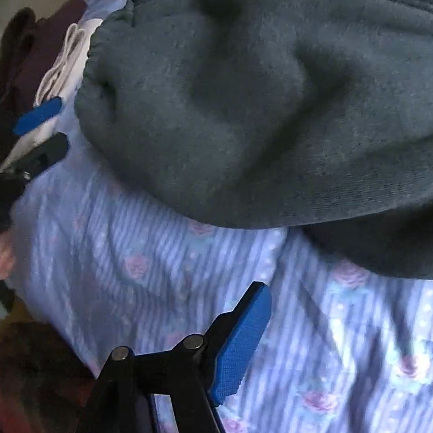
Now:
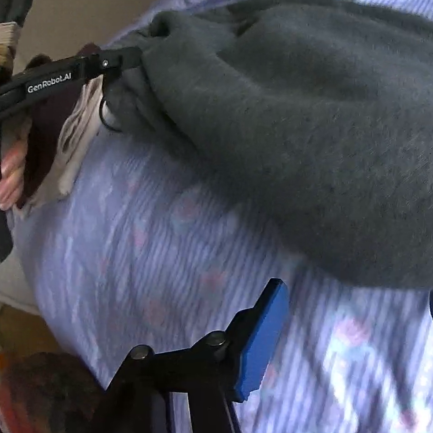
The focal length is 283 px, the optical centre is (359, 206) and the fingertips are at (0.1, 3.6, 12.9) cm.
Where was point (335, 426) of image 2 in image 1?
[333, 376]
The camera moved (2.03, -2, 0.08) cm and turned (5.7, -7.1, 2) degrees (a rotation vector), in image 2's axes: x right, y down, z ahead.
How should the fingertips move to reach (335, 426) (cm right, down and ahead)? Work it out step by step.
Match in image 1: (333, 376)
Lens distortion: too large to triangulate
Depth: about 13.4 cm
Right of the camera: about -1.4 cm
Down from the camera: about 13.5 cm
From the fingertips = (right, down, depth) - fingertips = (-1.4, 13.5, 13.4) - (0.1, 3.6, 12.9) = (-1.5, 9.9, 0.5) cm
Between the fingers? no
